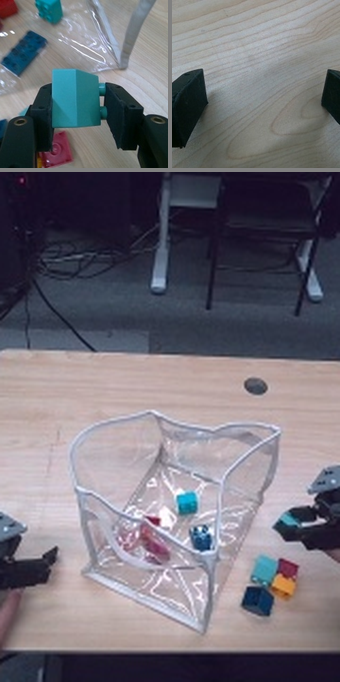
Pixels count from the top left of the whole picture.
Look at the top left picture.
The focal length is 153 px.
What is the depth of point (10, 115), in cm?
18.6
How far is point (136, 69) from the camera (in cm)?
19.5
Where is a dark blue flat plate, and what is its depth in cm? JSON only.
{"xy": [24, 52], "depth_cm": 20.3}
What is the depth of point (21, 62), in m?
0.200
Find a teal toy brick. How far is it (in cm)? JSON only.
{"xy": [76, 97], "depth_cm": 8.4}
